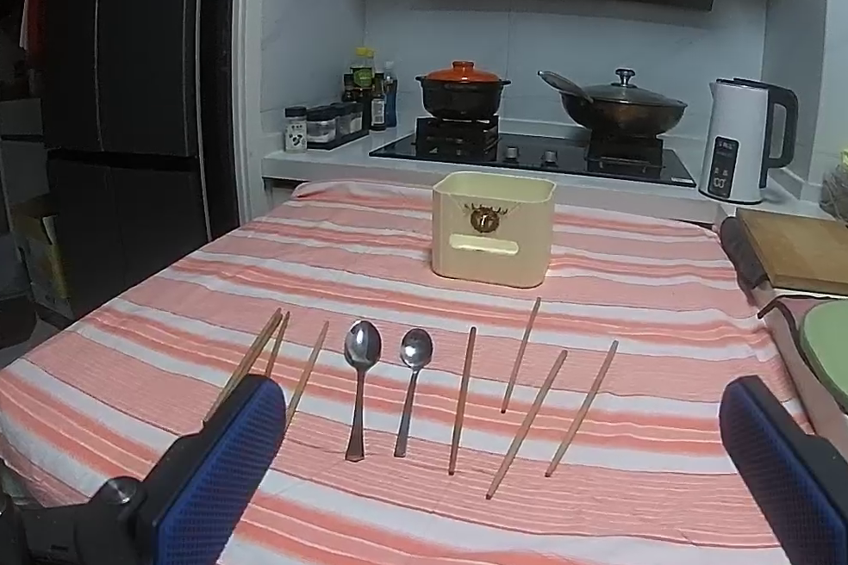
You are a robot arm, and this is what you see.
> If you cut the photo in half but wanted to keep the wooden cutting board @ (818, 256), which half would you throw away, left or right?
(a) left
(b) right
a
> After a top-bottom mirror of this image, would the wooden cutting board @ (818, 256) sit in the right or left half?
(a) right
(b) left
a
